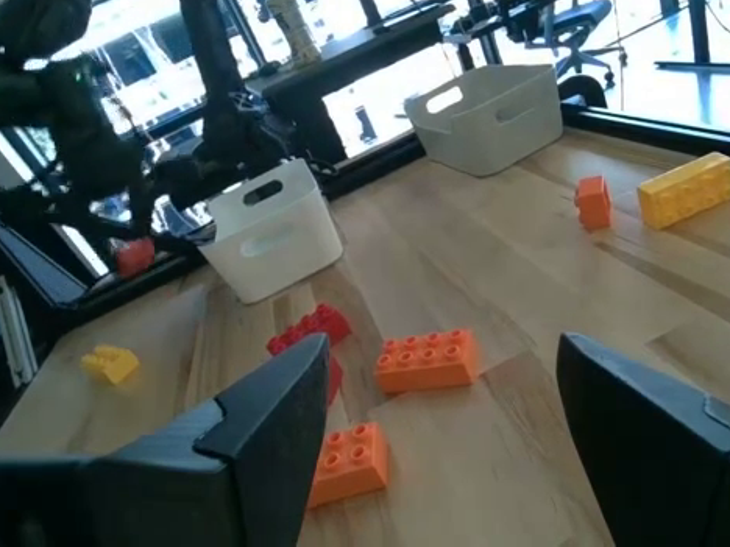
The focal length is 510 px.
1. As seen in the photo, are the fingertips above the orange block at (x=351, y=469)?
Yes.
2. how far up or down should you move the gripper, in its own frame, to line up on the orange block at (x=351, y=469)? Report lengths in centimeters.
14.1 cm down.
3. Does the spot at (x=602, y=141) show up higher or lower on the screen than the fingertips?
Higher.
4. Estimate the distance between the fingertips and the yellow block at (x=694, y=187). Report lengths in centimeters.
33.6 cm.
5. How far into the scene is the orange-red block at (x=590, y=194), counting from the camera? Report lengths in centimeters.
40.1 cm.
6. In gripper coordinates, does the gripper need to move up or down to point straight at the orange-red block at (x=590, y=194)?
Down.
